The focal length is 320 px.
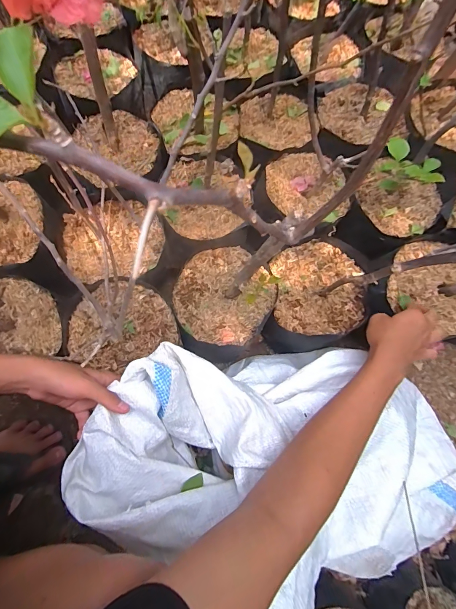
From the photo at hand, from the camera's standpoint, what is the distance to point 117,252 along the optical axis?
0.480m

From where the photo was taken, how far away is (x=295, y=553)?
0.874 ft

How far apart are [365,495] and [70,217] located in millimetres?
553

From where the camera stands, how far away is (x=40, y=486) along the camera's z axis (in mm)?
523

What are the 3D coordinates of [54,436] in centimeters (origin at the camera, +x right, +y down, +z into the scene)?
(-29.9, 22.6, 53.1)

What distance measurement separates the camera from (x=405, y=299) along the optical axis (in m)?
0.521

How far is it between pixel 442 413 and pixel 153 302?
59.1 centimetres

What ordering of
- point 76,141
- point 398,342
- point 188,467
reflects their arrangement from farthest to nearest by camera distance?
1. point 76,141
2. point 398,342
3. point 188,467

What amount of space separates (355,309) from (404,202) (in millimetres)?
206

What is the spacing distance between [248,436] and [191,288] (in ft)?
0.720

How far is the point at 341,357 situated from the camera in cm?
46.0

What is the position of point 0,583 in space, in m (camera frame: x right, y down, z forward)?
(-0.190, 0.232, 0.253)

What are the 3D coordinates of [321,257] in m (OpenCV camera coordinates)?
(0.146, -0.076, 0.531)

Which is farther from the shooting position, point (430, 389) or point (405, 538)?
point (430, 389)

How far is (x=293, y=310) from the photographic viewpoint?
0.501 metres

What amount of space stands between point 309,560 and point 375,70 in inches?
27.05

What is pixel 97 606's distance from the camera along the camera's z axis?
0.695ft

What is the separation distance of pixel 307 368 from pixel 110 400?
10.09 inches

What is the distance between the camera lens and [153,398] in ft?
1.173

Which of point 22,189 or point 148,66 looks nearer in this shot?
point 22,189

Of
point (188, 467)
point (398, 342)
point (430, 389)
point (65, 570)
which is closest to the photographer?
point (65, 570)

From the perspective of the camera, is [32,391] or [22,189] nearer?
[32,391]

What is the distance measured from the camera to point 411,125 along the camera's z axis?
62.0 cm
